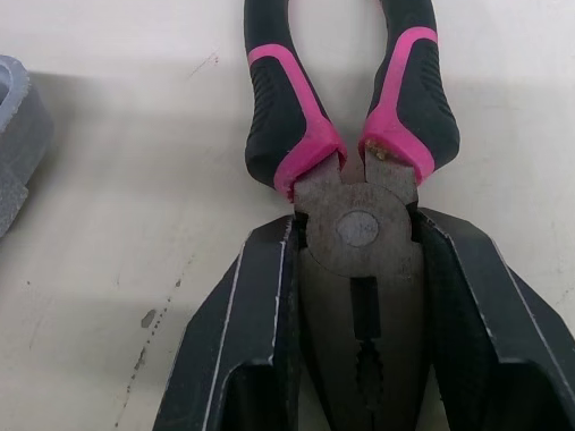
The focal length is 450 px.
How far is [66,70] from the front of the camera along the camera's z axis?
137 millimetres

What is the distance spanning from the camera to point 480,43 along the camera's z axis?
0.129m

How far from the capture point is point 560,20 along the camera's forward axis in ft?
0.430

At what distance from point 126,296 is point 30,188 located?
42mm

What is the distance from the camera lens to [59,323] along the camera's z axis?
0.100 m

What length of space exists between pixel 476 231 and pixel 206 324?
4.8cm

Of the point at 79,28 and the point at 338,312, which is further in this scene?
the point at 79,28

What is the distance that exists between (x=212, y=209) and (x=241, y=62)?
0.050 meters

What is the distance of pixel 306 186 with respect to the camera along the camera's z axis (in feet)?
0.302

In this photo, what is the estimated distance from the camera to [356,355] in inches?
3.01

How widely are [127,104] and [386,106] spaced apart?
0.246 feet

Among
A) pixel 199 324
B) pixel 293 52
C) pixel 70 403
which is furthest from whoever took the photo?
pixel 293 52

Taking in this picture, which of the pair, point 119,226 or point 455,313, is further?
point 119,226

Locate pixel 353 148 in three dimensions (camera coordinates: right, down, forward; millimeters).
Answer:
(17, -17, 113)

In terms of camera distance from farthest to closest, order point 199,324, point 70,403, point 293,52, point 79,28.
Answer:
1. point 79,28
2. point 293,52
3. point 70,403
4. point 199,324

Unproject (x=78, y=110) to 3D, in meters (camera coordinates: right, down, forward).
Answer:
(-0.059, -0.030, 0.129)

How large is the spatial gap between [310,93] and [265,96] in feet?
0.034

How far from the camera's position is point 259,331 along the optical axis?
6.2cm

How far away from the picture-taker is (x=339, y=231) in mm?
85

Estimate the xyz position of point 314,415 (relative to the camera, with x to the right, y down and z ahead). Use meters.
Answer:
(0.005, 0.039, 0.087)

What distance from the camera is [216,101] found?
0.127 m

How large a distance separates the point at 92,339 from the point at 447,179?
88 mm

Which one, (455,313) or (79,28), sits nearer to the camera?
(455,313)
